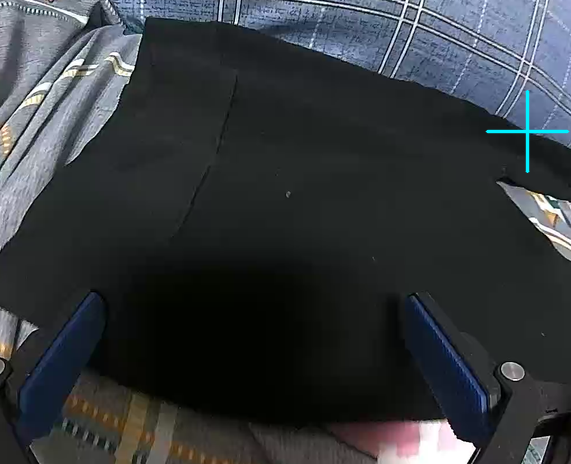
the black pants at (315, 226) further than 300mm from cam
No
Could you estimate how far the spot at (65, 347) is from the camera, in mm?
Roughly 79mm
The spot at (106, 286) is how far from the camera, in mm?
Roughly 117mm
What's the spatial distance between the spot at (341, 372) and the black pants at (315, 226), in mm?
Roughly 65mm
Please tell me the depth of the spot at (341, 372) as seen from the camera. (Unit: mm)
Roughly 130mm
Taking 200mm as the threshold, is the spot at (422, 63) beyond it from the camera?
Yes
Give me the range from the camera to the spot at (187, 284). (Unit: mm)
Roughly 128mm
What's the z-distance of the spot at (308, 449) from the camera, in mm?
Roughly 114mm
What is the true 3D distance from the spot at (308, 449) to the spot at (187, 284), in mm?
Roughly 78mm
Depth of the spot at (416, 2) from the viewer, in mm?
Roughly 257mm
